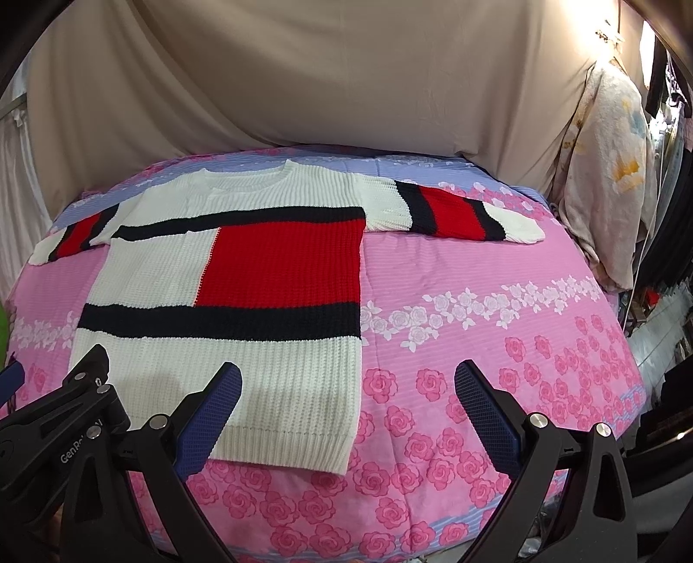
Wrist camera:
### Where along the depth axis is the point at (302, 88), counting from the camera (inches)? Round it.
Approximately 18 in.

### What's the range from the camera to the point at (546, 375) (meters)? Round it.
Somewhere near 0.28 m.

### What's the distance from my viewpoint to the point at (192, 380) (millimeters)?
Close to 239 mm.

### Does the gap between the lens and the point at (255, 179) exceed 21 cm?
yes

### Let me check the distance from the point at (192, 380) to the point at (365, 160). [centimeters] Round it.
About 57 cm, straight-line.

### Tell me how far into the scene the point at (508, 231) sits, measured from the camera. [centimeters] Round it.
Maybe 46 cm.

